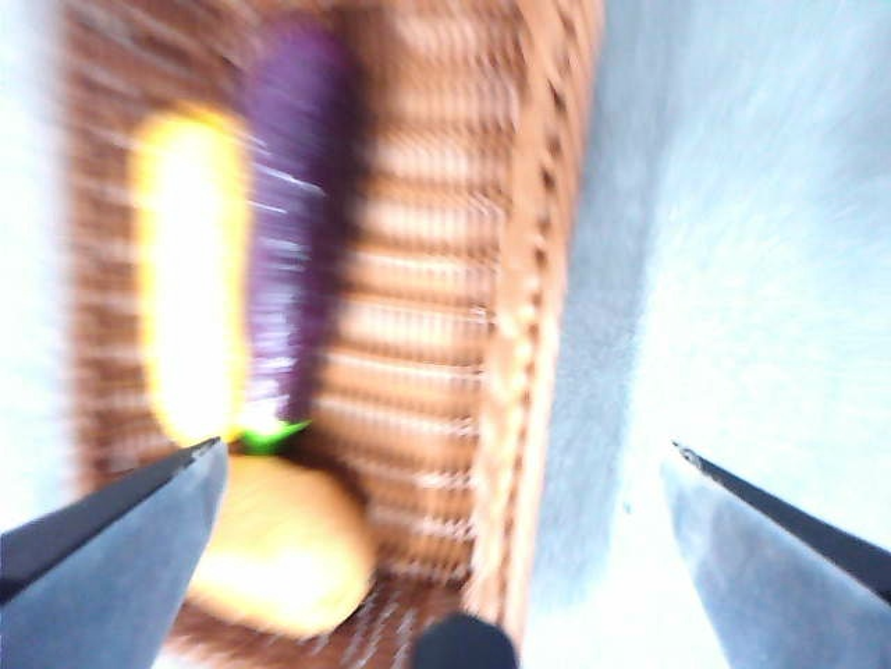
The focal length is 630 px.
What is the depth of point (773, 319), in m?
0.218
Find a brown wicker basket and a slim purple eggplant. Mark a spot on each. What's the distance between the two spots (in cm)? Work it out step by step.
Brown wicker basket: pixel (435, 397), depth ≈ 25.6 cm
Slim purple eggplant: pixel (301, 96), depth ≈ 20.2 cm
Offset in the image plane ≈ 11.0 cm
Depth offset = 25.6 - 20.2 = 5.4 cm
Total distance = sqrt(offset in the image plane^2 + depth offset^2) = sqrt(11.0^2 + 5.4^2) = 12.3 cm
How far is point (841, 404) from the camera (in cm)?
21.6
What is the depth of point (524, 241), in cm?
18.2
